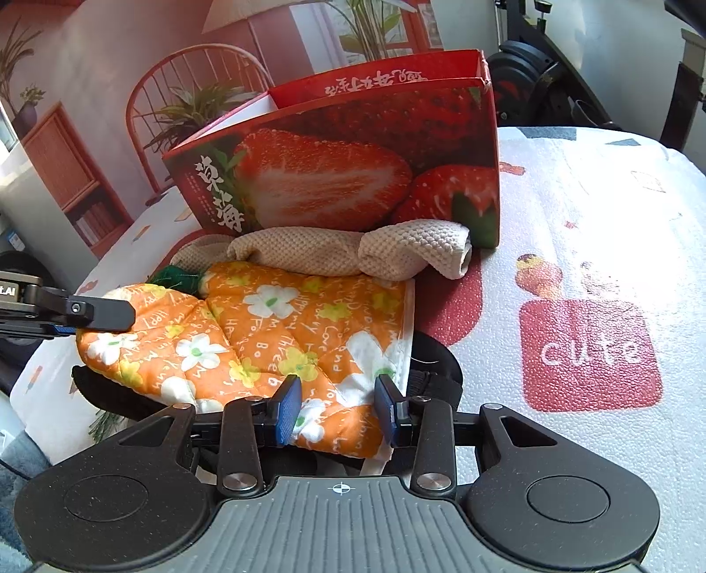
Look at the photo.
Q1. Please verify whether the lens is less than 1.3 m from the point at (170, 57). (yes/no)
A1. yes

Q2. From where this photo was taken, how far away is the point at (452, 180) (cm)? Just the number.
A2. 20.0

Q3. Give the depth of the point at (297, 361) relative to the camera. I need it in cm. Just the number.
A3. 17.8

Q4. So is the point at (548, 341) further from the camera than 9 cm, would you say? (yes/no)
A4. yes

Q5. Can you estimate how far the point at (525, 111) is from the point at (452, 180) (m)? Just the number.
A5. 0.961

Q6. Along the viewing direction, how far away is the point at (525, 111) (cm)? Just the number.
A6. 78.9

